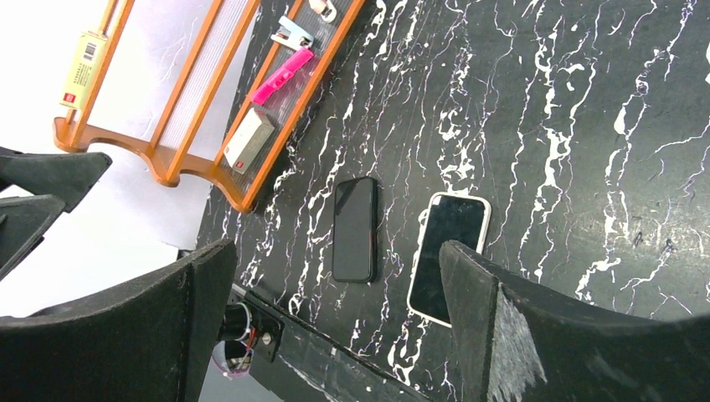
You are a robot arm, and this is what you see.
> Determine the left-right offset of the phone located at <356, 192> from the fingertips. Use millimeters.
12 mm to the right
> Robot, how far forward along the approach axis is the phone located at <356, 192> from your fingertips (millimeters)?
~275 mm
